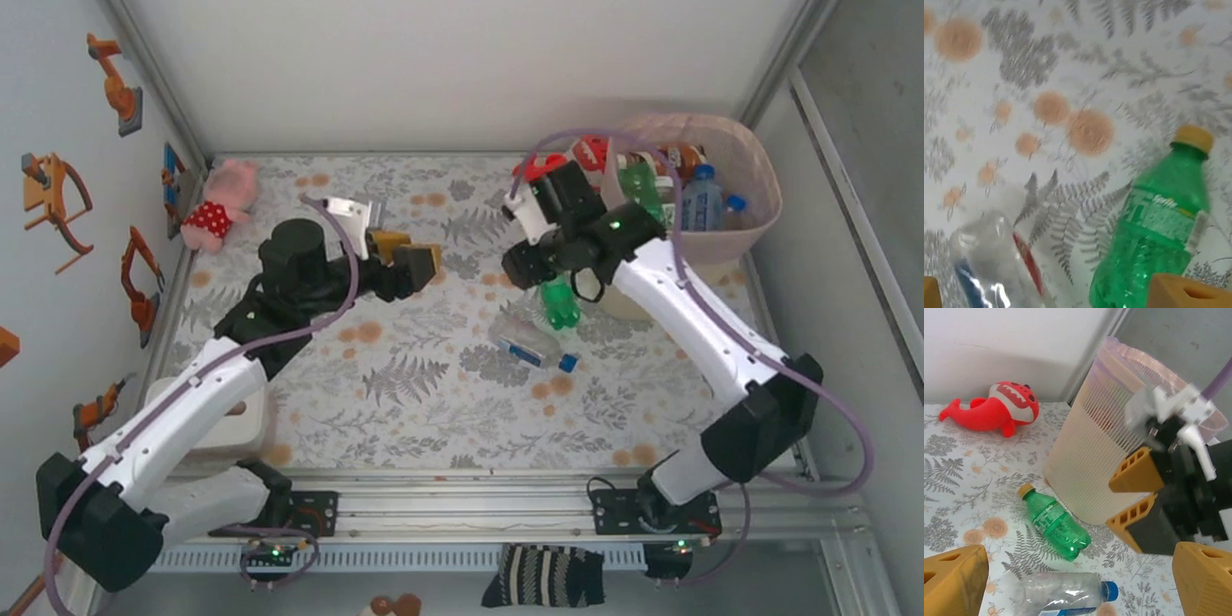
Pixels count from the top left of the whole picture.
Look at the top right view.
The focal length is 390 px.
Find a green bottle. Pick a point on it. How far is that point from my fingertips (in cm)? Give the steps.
Where the fingertips would meet: at (1043, 295), depth ≈ 9.4 cm
Green bottle: at (1154, 239), depth ≈ 27.4 cm
Ahead = object depth - fingertip depth = 27.4 - 9.4 = 18.0 cm
Right of the fingertips ≈ 7.9 cm
Down from the fingertips ≈ 2.7 cm
Straight-line distance = √(ahead² + right² + down²) = √(18.0² + 7.9² + 2.7²) = 19.8 cm
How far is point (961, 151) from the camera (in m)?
0.340
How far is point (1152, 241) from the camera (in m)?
0.275
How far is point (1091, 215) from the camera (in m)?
0.334
